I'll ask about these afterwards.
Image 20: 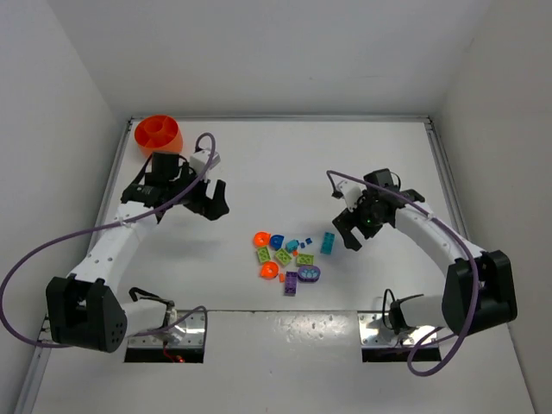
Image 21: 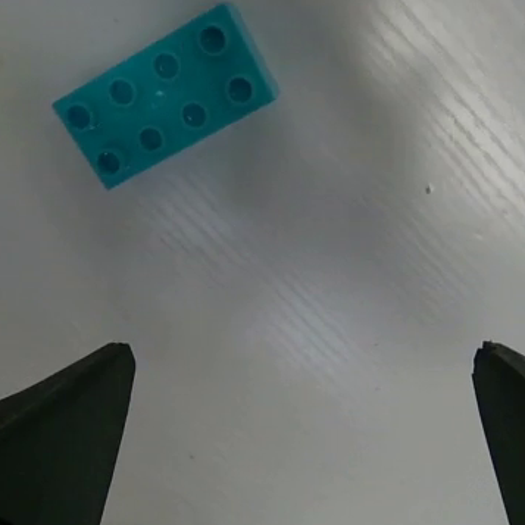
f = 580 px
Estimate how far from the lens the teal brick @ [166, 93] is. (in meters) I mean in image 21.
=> Its depth is about 0.173 meters.
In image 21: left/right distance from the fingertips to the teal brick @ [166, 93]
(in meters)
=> 0.040 meters left to line up with the teal brick @ [166, 93].
